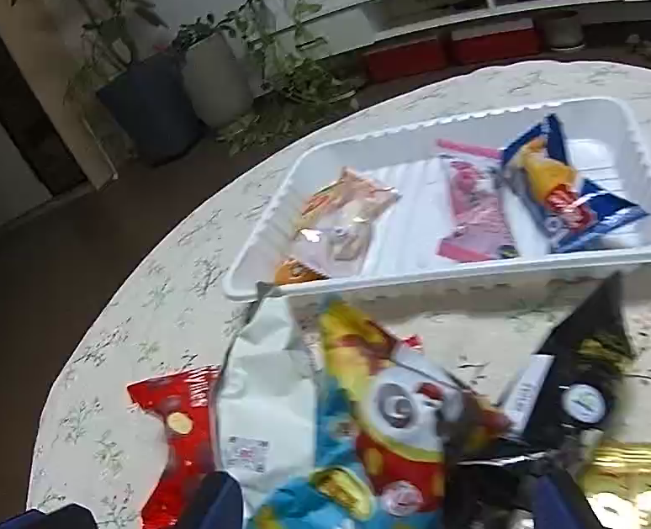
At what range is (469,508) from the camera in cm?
14.6

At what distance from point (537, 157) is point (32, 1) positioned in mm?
3248

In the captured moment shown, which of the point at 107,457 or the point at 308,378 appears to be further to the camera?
the point at 107,457

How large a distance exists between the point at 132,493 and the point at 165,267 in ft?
0.811

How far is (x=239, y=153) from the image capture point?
2191 millimetres

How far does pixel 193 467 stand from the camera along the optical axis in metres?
0.209

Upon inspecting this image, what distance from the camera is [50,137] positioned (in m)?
2.827

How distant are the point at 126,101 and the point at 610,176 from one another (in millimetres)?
2492

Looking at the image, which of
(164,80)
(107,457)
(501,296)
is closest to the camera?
(501,296)

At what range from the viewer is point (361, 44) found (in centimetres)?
197.4

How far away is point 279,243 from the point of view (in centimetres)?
37.7

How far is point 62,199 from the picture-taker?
3158 mm

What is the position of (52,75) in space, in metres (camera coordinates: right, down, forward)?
(-1.628, -1.171, 2.625)

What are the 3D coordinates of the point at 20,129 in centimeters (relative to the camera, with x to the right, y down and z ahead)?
(-195.7, -92.7, 282.9)

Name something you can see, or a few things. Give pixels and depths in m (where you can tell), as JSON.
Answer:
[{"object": "blue packet", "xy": [576, 200], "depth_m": 0.254}, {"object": "long white packet", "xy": [257, 419], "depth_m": 0.201}, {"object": "gold packet", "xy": [635, 503], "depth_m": 0.143}, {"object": "red bag", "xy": [172, 435], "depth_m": 0.216}, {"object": "white ribbed tray", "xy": [644, 140]}, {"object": "pink packet", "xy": [471, 211], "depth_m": 0.304}]

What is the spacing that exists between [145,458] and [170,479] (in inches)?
3.67

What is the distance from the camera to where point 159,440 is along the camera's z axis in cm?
29.6

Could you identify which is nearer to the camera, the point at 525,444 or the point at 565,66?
the point at 525,444
